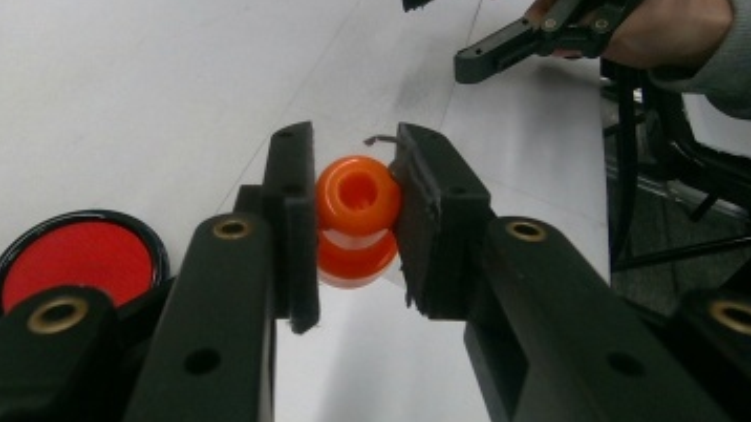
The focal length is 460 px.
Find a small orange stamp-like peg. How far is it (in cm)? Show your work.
Position in the image: (357, 190)
Opposite edges: (358, 156), (358, 284)
Size in the image = 284 - 156 = 128 px
Actual size: about 3.2 cm
Depth = focal length * actual size / size in the image = 460 * 3.2 / 128 = 11.5 cm
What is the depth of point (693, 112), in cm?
73.9
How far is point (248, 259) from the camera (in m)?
0.070
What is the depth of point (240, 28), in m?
0.320
